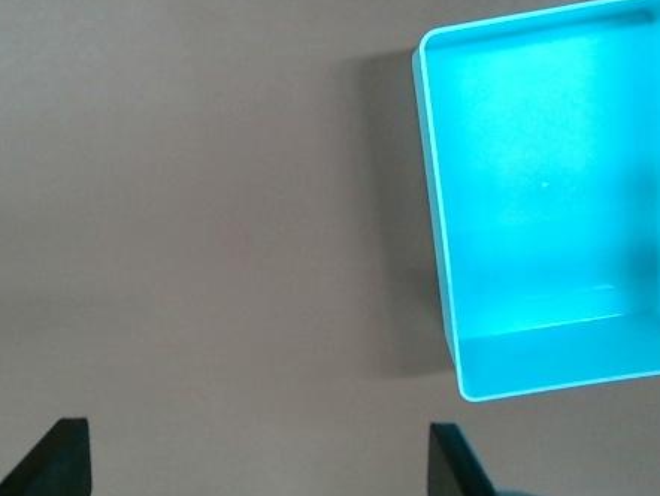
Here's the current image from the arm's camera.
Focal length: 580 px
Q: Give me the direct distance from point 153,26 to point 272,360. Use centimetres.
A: 35 centimetres
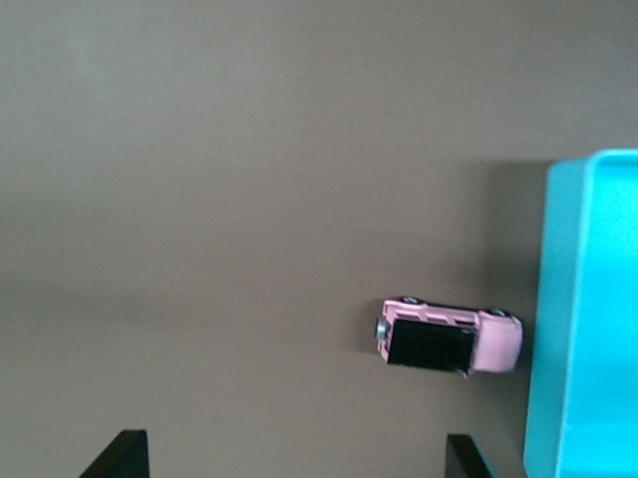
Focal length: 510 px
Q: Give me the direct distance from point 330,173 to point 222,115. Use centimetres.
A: 11 centimetres
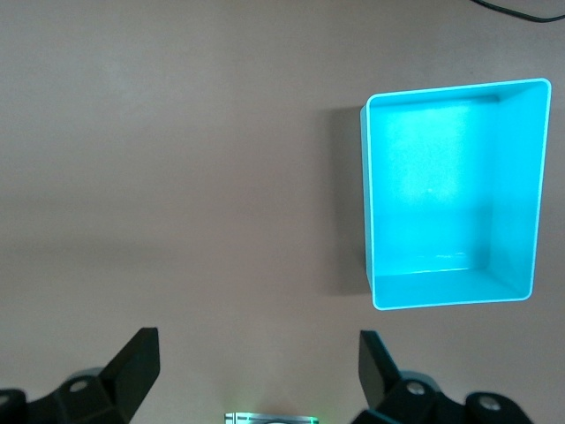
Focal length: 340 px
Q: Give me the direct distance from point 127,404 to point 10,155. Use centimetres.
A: 65 centimetres
